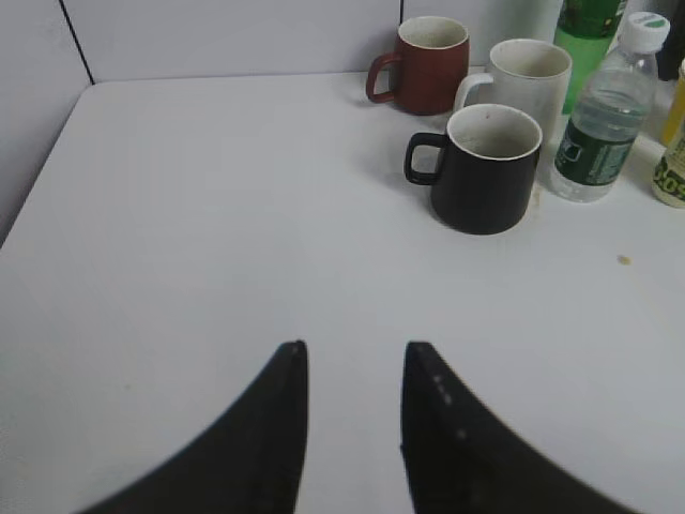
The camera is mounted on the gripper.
How should I move, left or right, to get my gripper in line with the white-capped bottle @ x=610, y=112? right
I need the approach-axis distance from the fingertips to the white-capped bottle @ x=610, y=112. (Unit: cm) 35.5
As viewed from the wrist camera, by how much is the white-capped bottle @ x=610, y=112 above or below the gripper's line (cm)? Positive means down. -1.1
